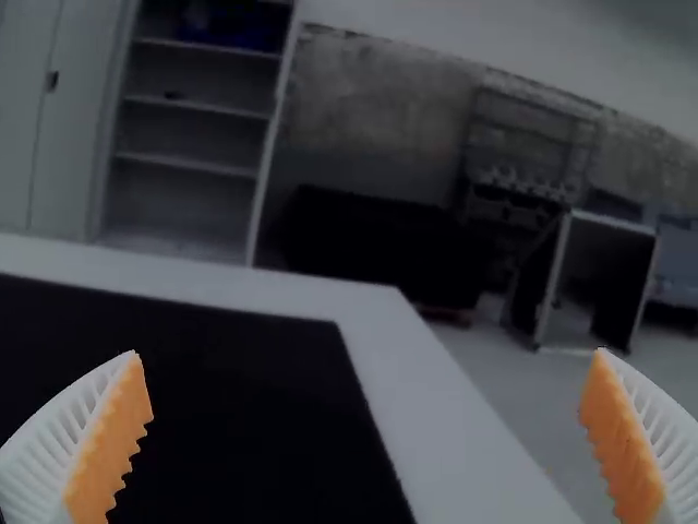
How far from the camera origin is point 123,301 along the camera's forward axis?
2.719 feet

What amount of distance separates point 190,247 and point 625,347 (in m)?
2.85

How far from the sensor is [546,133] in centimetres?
418.5

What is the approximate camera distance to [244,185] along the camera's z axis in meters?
3.93

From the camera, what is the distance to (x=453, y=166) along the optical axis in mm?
4210

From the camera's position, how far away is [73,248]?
104.8 centimetres

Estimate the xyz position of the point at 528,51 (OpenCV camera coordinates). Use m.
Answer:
(1.254, -1.619, 3.986)

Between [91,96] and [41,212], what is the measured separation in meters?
0.81

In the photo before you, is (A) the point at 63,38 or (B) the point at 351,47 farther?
(B) the point at 351,47

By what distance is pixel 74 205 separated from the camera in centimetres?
334.8

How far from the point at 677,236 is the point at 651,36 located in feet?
5.50

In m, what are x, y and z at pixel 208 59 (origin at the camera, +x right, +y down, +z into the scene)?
(-0.959, -1.382, 3.582)

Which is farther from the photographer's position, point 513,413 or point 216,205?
point 216,205

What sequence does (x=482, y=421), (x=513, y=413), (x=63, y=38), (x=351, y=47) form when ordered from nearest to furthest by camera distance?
(x=482, y=421) → (x=513, y=413) → (x=63, y=38) → (x=351, y=47)

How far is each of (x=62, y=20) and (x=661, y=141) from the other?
4.60 meters

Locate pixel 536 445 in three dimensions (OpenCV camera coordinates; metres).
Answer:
(0.697, 0.672, 2.176)

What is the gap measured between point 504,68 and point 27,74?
3283mm

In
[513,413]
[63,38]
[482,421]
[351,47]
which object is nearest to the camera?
[482,421]

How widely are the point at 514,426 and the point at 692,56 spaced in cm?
386.7

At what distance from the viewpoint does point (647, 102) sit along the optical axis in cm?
422.4

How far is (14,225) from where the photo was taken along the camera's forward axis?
332.2 centimetres

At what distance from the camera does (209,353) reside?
0.74m

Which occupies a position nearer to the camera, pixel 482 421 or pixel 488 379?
pixel 482 421
